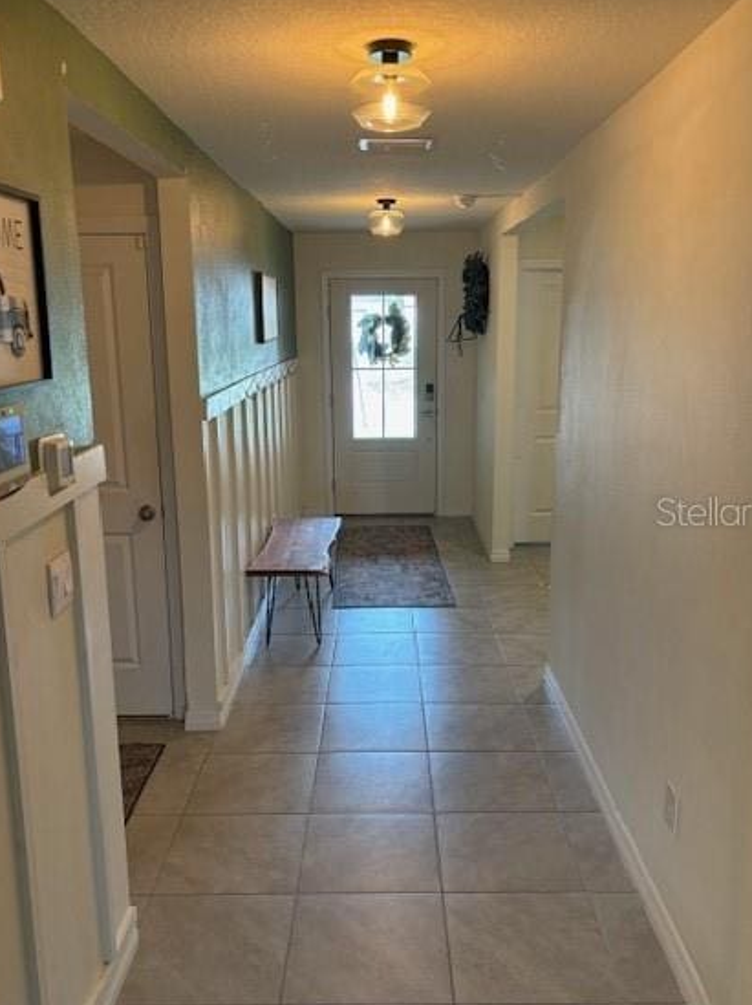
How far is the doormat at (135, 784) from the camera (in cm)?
322.5
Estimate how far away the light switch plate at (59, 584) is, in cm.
178.7
